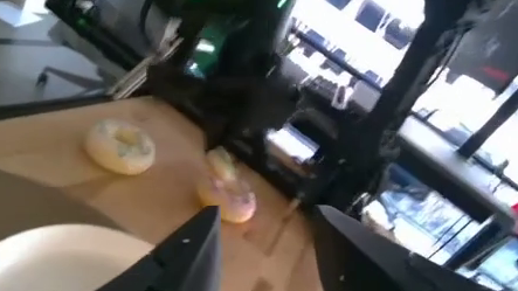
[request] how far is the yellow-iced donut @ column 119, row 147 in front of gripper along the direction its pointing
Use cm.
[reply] about 30.7cm
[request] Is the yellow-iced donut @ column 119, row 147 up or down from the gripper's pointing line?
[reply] down
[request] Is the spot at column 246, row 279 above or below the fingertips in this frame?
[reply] below
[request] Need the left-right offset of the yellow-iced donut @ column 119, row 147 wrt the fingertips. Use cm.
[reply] 14.5cm left
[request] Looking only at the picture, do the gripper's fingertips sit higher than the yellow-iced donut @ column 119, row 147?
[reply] no
